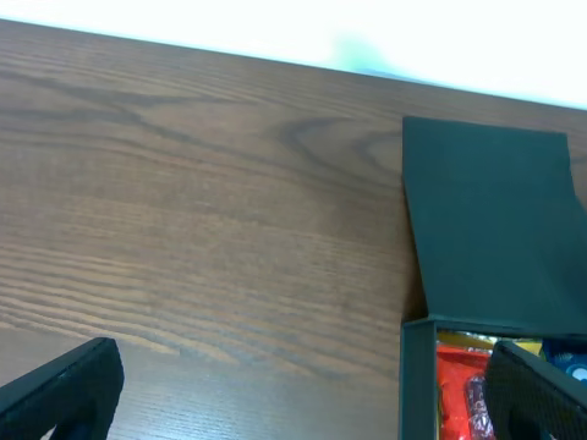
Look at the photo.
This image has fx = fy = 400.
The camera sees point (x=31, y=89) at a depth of 46.8 cm.
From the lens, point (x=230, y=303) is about 40.1 cm away.
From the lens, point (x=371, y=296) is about 40.8 cm away.
